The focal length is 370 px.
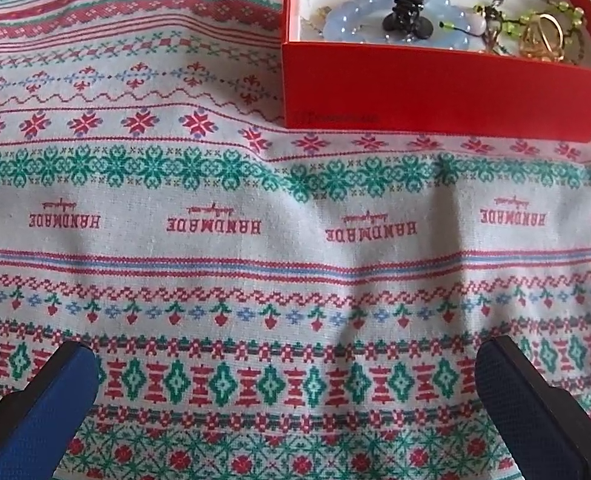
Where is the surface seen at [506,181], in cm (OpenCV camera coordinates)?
(10.0, -2.6, 19.3)

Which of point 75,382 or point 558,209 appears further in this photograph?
point 558,209

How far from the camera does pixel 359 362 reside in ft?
0.573

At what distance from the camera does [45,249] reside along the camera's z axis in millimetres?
187

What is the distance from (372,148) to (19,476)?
19.5 cm

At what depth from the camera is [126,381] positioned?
16.6cm

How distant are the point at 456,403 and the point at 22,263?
20.1cm

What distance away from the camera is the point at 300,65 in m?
0.183

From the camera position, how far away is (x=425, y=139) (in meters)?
0.223

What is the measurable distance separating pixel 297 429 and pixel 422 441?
0.048 meters

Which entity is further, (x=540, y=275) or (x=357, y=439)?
(x=540, y=275)

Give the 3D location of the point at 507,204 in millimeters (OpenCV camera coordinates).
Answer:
(100, -15, 193)

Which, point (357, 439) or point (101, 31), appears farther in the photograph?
point (101, 31)

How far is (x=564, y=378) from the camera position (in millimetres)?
164

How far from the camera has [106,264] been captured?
0.183 m

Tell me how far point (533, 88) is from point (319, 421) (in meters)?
0.179

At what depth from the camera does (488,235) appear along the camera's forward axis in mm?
191
